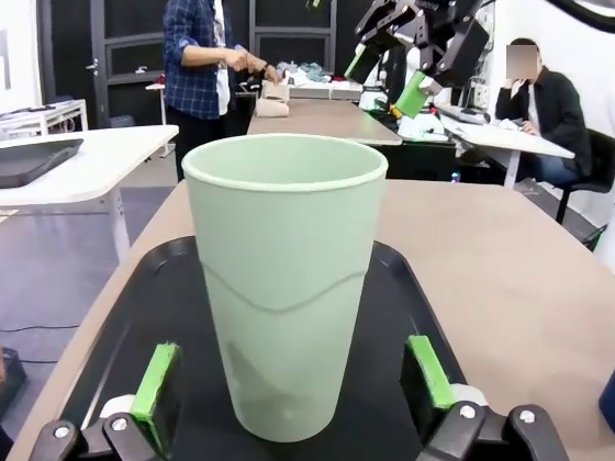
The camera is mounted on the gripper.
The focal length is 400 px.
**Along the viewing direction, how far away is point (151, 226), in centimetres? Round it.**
Around 48 cm

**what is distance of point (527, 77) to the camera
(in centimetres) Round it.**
Around 207 cm

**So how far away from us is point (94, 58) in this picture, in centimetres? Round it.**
Around 400 cm

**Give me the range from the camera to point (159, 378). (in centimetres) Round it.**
Around 11 cm

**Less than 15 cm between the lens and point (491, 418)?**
Yes

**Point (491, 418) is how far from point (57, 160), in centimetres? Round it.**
Around 89 cm

